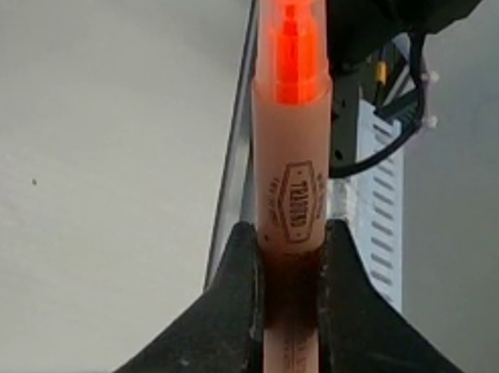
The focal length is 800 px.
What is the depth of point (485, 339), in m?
0.505
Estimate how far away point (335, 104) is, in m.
0.485
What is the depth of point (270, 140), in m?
0.111
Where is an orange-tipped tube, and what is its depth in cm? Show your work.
Position in the image: (293, 71)
Edge pixels: (254, 156), (327, 156)
Size in the image = 327 - 254 = 73 px
Real size ≈ 1.0 cm
Distance from the camera = focal length · real size / size in the image = 800 · 1.0 / 73 = 11.0 cm
